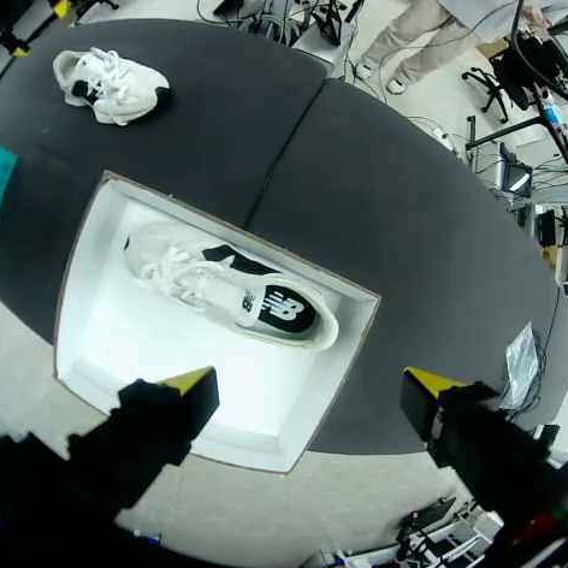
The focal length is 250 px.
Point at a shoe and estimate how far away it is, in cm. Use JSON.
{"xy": [183, 261], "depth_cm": 25.9}
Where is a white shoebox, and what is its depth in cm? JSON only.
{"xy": [122, 333], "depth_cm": 30.8}
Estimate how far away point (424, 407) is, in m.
0.08
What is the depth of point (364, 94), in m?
0.39
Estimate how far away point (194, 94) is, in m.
0.31
